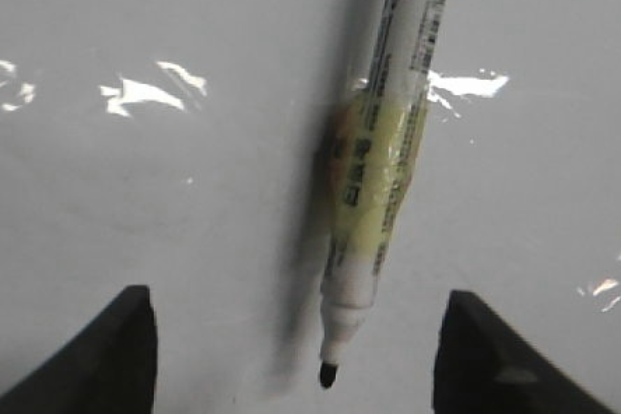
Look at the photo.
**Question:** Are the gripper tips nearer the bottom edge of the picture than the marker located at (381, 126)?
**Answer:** yes

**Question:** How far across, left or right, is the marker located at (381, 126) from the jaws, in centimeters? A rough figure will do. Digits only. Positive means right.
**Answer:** +2

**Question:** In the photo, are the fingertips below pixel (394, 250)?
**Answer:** yes

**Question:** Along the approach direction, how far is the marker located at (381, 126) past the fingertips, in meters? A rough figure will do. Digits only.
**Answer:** 0.08

